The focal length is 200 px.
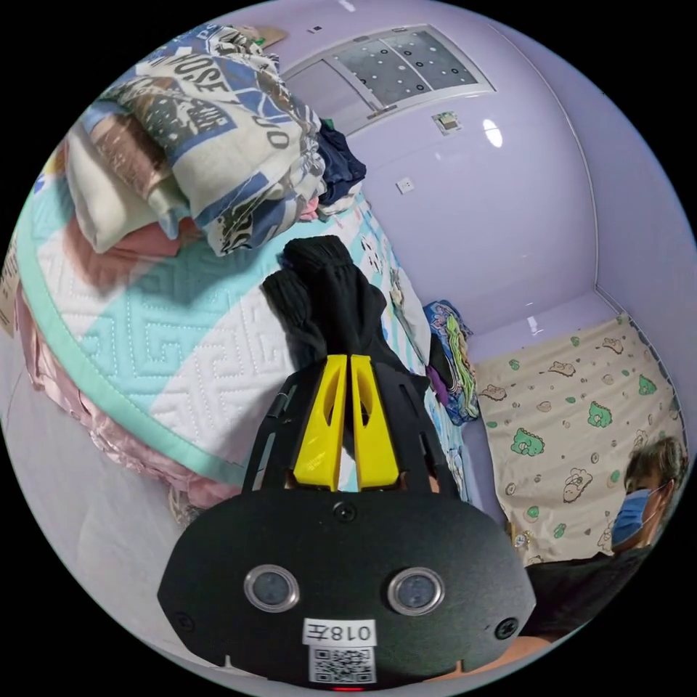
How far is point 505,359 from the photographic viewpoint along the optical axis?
161.6cm

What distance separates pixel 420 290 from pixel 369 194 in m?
0.968

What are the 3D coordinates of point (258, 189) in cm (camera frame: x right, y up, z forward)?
(-4.3, 7.7, 7.1)

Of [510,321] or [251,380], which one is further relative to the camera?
[510,321]

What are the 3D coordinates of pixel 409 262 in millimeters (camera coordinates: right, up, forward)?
(522, 811, 1662)

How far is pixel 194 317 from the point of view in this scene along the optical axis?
12.8 centimetres

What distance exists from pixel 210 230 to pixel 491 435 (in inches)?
71.07

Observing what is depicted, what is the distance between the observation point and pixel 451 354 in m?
1.478

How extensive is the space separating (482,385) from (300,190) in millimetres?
2018

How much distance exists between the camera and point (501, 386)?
1.511 m

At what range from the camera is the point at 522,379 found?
1409 millimetres

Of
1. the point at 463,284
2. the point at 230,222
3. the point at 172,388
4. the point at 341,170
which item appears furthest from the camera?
the point at 463,284

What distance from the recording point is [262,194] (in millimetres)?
75

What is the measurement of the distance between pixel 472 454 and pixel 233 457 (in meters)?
1.830

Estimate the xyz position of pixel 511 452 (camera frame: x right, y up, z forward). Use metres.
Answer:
(1.196, -0.727, 1.123)

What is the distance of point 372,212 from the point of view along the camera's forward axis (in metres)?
1.413

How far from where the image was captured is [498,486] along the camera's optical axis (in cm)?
105.3

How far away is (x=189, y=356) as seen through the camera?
0.122 meters

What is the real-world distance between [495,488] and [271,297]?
5.754 ft

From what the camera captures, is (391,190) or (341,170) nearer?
(341,170)

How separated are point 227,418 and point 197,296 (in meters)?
0.098

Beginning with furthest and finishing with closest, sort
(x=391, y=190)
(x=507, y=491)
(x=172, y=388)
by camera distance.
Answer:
(x=391, y=190), (x=507, y=491), (x=172, y=388)

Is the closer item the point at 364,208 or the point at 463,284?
the point at 364,208
